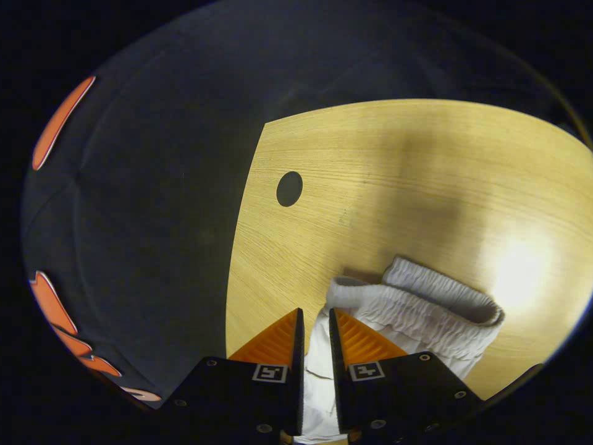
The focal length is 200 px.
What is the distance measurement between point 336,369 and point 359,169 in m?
0.215

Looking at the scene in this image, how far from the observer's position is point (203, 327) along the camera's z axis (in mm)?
423

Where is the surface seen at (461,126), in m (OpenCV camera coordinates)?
(0.166, -0.115, 0.125)

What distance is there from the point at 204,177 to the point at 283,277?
0.263 metres

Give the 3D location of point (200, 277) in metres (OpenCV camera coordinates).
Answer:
(-0.220, 0.140, 0.395)

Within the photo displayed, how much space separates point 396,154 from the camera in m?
0.181

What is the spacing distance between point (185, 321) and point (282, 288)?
334 mm

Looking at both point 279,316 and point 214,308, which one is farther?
point 214,308

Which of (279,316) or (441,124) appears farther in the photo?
(279,316)

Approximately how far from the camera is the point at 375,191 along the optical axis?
0.646 feet

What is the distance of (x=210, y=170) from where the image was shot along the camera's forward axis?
0.356 m

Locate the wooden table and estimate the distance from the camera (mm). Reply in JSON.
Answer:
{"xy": [407, 178], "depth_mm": 172}

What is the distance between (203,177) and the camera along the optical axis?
0.353 meters

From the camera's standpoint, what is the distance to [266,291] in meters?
0.311

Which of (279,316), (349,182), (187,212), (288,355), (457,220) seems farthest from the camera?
(187,212)

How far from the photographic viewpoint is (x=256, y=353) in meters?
0.080

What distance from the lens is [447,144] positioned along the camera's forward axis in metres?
0.139

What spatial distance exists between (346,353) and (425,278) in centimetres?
11.5
